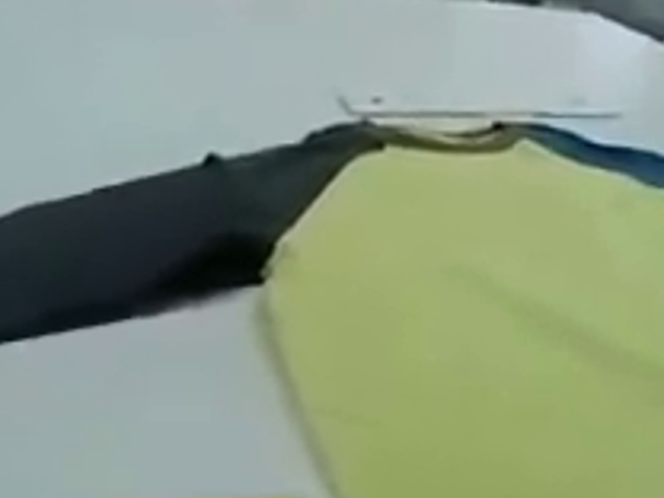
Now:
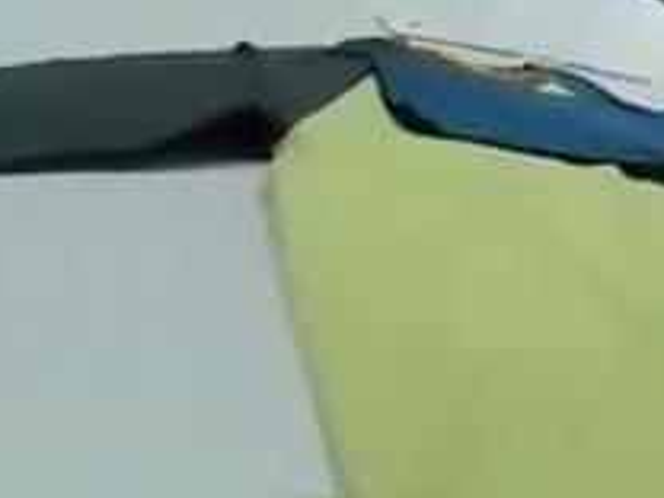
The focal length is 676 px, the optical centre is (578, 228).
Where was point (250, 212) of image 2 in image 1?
[248, 340]
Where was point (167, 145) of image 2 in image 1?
[155, 284]
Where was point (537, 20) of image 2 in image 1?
[498, 71]
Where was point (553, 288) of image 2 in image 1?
[559, 369]
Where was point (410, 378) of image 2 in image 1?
[436, 492]
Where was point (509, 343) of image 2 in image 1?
[525, 436]
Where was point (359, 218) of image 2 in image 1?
[357, 331]
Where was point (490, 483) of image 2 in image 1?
out of view
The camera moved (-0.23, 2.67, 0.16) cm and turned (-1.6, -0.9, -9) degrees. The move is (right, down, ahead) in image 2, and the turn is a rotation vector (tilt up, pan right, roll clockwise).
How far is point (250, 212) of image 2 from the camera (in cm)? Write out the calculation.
In image 1: (248, 340)
Lens distortion: too large to triangulate
Estimated depth ≈ 26.6 cm
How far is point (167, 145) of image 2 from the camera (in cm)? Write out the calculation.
In image 1: (155, 284)
Lens distortion: too large to triangulate
Estimated depth ≈ 27.4 cm
